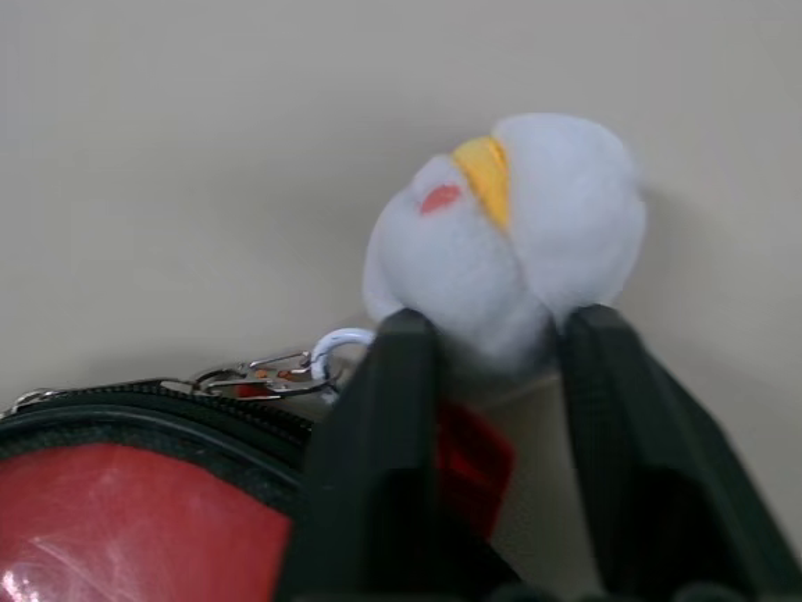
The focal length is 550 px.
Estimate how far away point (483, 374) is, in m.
0.090
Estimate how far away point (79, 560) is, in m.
0.094
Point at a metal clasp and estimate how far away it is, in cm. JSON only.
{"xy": [266, 376], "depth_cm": 11.6}
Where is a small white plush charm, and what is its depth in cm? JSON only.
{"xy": [506, 234], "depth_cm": 8.9}
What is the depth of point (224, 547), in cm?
9.1
